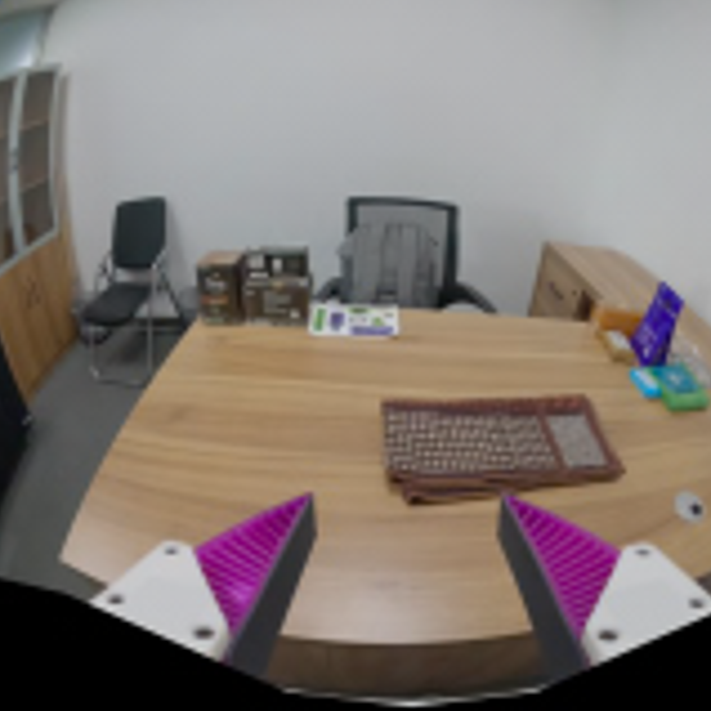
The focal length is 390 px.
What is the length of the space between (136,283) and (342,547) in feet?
6.512

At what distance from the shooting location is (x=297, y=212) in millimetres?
1846

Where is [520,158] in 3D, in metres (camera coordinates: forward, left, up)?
(1.644, -0.791, 0.988)

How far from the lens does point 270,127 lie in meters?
1.620

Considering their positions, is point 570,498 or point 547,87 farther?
point 547,87

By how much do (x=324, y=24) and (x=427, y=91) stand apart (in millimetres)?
621

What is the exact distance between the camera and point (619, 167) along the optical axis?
1455 mm

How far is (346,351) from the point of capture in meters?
0.773

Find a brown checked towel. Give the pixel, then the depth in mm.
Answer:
[498,440], 549 mm

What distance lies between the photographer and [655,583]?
0.210 ft

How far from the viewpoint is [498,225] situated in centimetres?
183.9

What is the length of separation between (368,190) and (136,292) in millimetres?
1293

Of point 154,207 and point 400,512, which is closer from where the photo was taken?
point 400,512

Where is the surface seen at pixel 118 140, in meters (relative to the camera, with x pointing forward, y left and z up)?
(1.599, 1.375, 1.157)

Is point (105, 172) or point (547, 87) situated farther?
point (105, 172)

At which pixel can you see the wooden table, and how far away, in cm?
(292, 427), 59.7 cm

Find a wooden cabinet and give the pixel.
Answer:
(20, 203)

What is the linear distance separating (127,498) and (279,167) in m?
1.683

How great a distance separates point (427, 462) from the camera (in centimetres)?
52.0

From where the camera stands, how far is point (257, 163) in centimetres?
171.5
